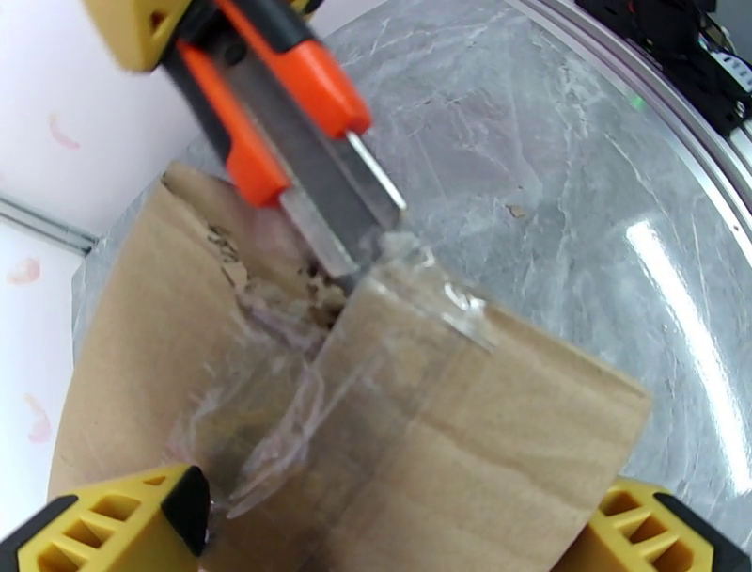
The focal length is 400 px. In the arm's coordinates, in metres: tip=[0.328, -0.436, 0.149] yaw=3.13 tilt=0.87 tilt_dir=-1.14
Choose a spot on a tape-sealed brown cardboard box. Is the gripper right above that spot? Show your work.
Tape-sealed brown cardboard box: at (429, 434)
Where the gripper would land: (376, 489)
Error right in the image ≈ 0.022 m
Error up in the image ≈ 0.015 m
Image right, in the arm's axes = (cos(yaw), sin(yaw)) = (cos(3.13), sin(3.13)) = (-1.000, 0.012)
Image up, in the arm's axes = (-sin(yaw), cos(yaw)) = (-0.012, -1.000)
Move = error right * image right + error up * image up = 0.022 * (-1.000, 0.012) + 0.015 * (-0.012, -1.000) = (-0.022, -0.015) m
Goal = tip + move = (0.328, -0.436) + (-0.022, -0.015) = (0.306, -0.451) m
Distance to move = sqrt((-0.022)^2 + (-0.015)^2) = 0.027 m
Lined up (within 0.02 m)? 0.027 >= 0.02, so no
